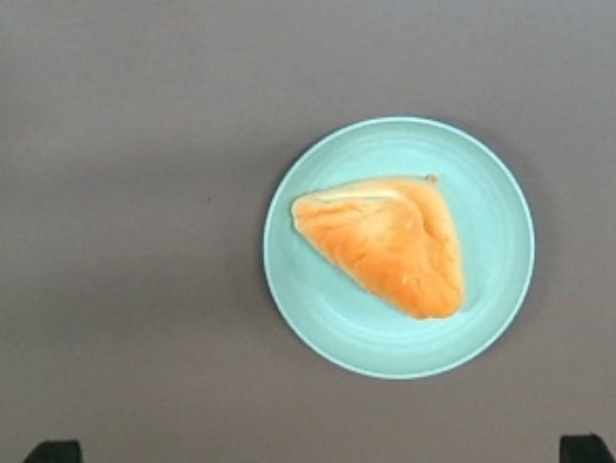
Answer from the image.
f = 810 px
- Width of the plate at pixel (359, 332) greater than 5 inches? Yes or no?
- Yes.
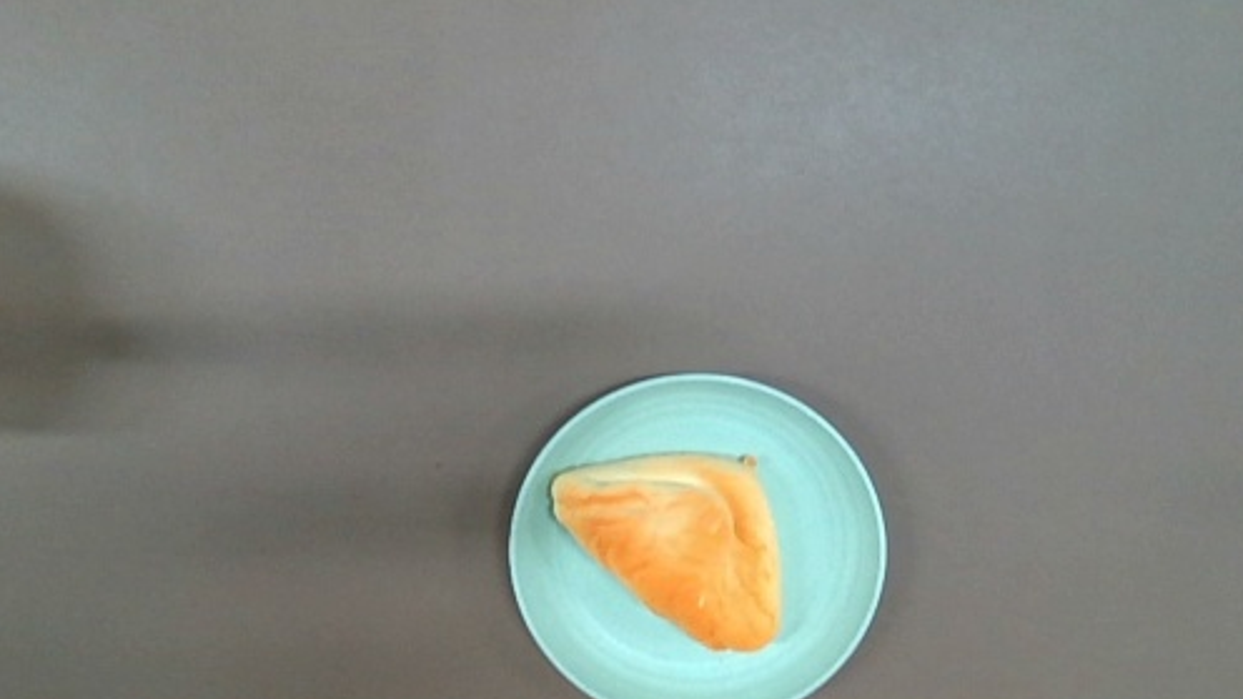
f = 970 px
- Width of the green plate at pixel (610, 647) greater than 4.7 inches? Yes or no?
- Yes.
